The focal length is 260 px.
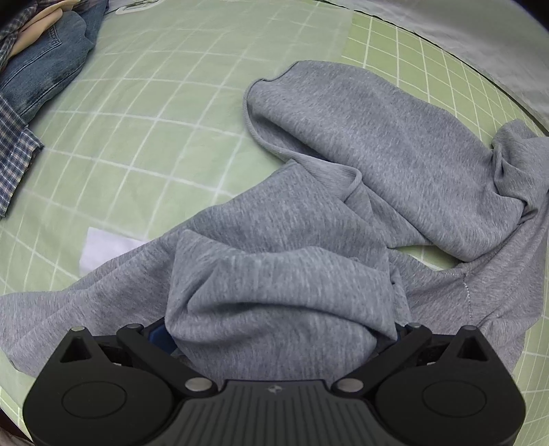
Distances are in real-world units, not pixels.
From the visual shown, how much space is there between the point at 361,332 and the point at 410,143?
16.4 centimetres

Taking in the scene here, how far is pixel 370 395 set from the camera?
58mm

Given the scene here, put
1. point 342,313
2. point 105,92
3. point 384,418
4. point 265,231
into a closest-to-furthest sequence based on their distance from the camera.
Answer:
1. point 384,418
2. point 342,313
3. point 265,231
4. point 105,92

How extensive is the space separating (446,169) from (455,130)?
0.191 ft

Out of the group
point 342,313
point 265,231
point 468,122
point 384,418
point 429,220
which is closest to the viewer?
point 384,418

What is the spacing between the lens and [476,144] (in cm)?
18.7

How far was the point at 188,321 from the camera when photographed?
9.9 cm

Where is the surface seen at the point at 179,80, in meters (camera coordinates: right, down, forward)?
(-0.086, -0.154, 0.184)

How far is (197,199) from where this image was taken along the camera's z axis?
16.3 cm

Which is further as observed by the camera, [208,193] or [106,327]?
[208,193]

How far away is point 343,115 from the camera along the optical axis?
0.180m

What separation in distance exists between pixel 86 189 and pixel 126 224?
57 millimetres

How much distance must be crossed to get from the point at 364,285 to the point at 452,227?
112mm

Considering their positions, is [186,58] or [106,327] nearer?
[106,327]

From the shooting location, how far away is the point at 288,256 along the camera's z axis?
10.1 centimetres

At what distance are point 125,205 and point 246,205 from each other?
99mm

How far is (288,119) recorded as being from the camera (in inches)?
6.70

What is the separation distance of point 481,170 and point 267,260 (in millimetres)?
238

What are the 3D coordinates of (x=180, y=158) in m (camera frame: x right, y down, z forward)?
(-0.067, -0.066, 0.169)

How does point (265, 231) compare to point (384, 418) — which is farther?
point (265, 231)

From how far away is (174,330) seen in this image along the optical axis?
9.8 centimetres

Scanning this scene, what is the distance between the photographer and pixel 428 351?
0.260 feet

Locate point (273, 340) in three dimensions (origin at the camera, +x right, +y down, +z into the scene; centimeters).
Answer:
(0.0, 3.5, 9.6)
